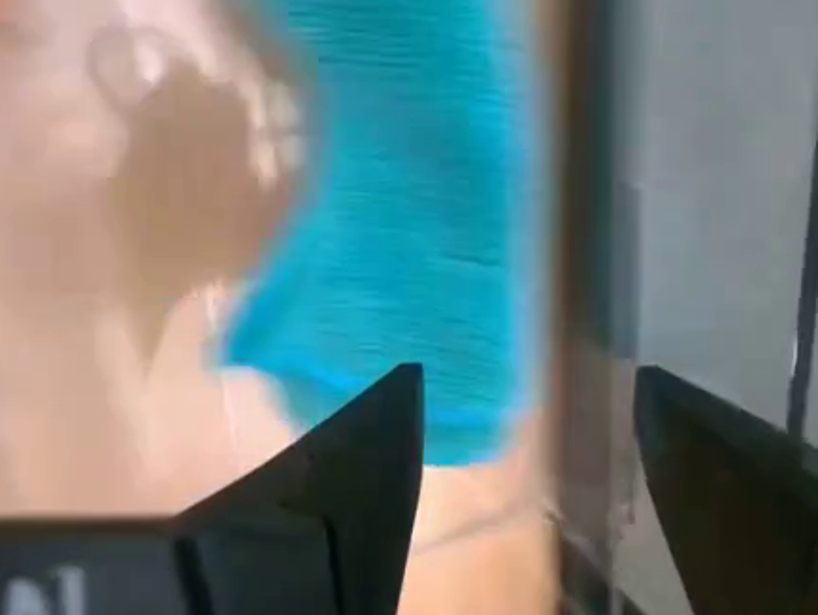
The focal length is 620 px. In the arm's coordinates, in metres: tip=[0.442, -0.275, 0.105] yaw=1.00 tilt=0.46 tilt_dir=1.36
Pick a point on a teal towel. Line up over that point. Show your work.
Teal towel: pixel (366, 299)
Where the gripper would land: (368, 309)
Gap right in the picture ≈ 0.000 m
Gap up in the picture ≈ 0.004 m
Picture right, in the arm's axes = (cos(yaw), sin(yaw)) = (cos(1.00), sin(1.00)) = (0.540, 0.841)
Picture up, in the arm's axes = (-sin(yaw), cos(yaw)) = (-0.841, 0.540)
Move = gap right · picture right + gap up · picture up = 0.000 · (0.540, 0.841) + 0.004 · (-0.841, 0.540) = (-0.003, 0.002) m
Target = tip + move = (0.442, -0.275) + (-0.003, 0.002) = (0.439, -0.273) m
Length of the move = √((-0.003)² + 0.002²) = 0.004 m
Already lined up (within 0.02 m)? 0.004 < 0.02, so yes
